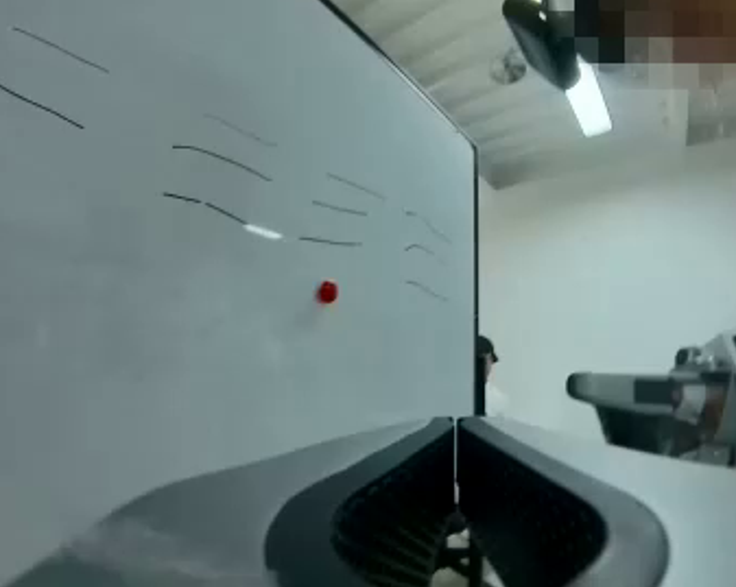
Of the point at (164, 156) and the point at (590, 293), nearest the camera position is the point at (164, 156).
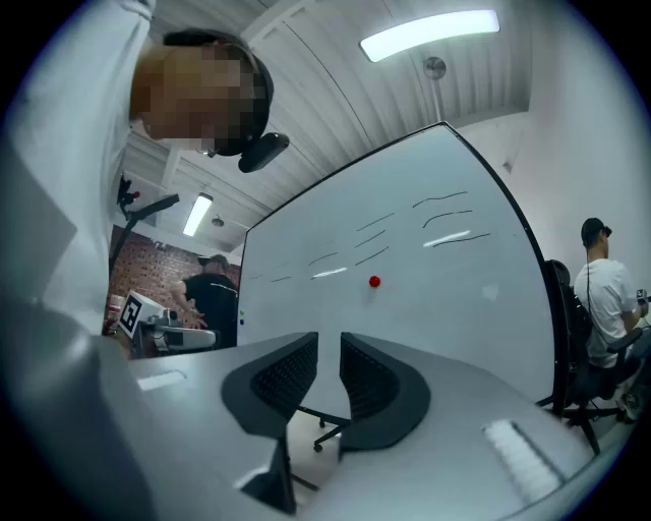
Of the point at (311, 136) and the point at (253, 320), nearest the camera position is the point at (253, 320).
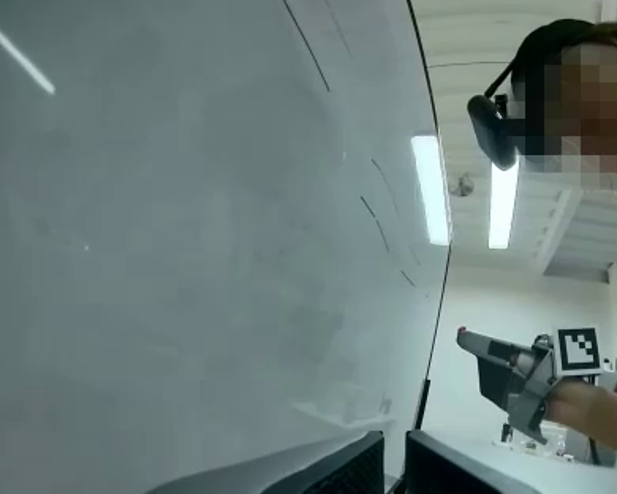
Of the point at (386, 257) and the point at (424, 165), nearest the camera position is the point at (386, 257).
